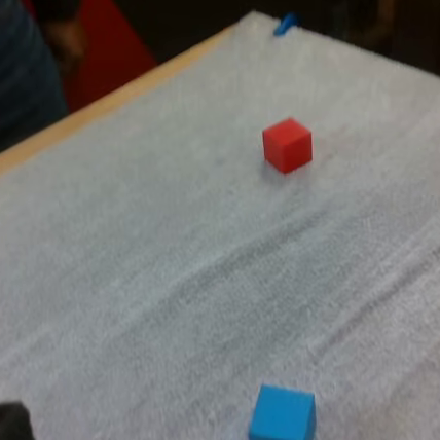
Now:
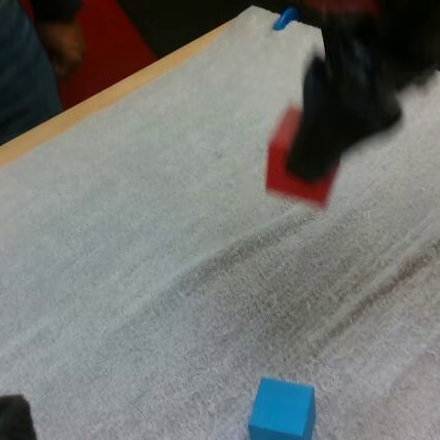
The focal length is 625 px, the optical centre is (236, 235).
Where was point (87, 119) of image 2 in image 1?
[88, 126]
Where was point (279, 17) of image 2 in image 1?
[279, 23]
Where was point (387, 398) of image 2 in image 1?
[387, 406]
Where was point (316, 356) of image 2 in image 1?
[316, 363]
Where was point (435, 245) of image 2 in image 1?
[435, 252]
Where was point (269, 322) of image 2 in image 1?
[269, 329]
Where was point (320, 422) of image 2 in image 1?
[320, 429]
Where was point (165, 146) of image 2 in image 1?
[165, 153]
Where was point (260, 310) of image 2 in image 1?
[260, 318]
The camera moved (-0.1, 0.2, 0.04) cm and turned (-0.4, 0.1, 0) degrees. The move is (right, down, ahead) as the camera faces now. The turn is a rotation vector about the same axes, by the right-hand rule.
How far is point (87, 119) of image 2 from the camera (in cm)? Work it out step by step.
In image 1: (88, 126)
Lens distortion: small
With the camera's turn undone = (88, 126) rotated by (0.4, -0.1, 0) degrees = (87, 121)
Parallax in y = 121 - 119 = 2 px, too small to triangulate
Depth by eye ≈ 73.8 cm
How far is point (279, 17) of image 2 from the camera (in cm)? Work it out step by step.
In image 1: (279, 23)
Lens distortion: small
With the camera's turn undone = (279, 23) rotated by (0.4, -0.1, 0) degrees = (278, 18)
Parallax in x = 278 - 279 = -1 px, too small to triangulate
Depth by eye ≈ 83.3 cm
